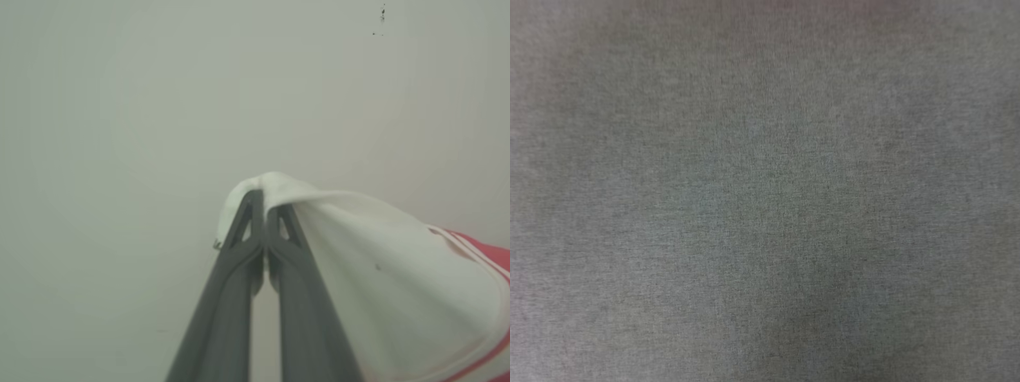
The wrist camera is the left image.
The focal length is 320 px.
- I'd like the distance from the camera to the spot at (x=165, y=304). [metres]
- Roughly 0.392 m.
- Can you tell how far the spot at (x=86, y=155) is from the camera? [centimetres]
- I'd estimate 36.0 cm.
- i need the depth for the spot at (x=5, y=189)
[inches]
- 13.4 in or so.
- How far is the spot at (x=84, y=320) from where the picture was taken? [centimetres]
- Around 38.7 cm.
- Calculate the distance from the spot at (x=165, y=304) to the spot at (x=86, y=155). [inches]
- Looks like 7.7 in.
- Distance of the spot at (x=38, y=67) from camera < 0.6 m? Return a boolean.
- true
